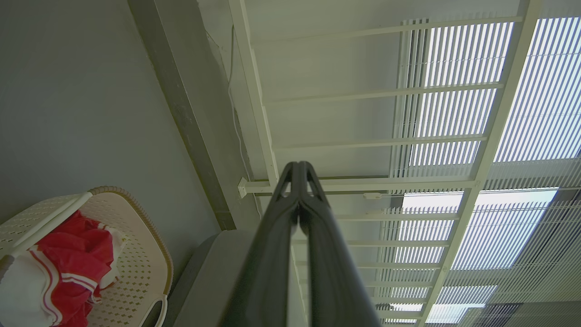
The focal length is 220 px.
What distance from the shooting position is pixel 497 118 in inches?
27.93

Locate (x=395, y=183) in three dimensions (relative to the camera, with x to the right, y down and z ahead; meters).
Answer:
(0.439, 0.112, 0.906)

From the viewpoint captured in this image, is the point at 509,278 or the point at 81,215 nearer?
the point at 81,215

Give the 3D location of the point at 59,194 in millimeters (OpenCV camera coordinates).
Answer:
(-413, 69, 375)

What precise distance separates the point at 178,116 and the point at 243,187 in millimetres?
436

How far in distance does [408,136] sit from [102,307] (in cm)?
104.2

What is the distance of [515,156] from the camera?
0.970 m

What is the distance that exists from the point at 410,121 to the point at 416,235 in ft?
2.066

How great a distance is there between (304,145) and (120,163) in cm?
57.6

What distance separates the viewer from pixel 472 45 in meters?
0.727

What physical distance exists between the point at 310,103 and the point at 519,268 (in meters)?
1.617

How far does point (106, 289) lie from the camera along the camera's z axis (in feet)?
1.431

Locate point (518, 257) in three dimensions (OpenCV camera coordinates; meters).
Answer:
(1.341, 0.593, 1.204)

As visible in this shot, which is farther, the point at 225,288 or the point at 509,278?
the point at 509,278

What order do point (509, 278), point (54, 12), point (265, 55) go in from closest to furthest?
point (54, 12) < point (265, 55) < point (509, 278)

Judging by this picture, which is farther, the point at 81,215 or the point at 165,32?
the point at 165,32

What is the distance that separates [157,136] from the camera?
0.623m

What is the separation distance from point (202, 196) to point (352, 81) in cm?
76.3

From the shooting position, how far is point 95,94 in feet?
1.476

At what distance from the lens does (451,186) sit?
0.874 m

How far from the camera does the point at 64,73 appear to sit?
0.391m

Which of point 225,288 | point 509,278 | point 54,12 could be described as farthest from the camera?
point 509,278

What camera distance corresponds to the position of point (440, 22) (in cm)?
73.3
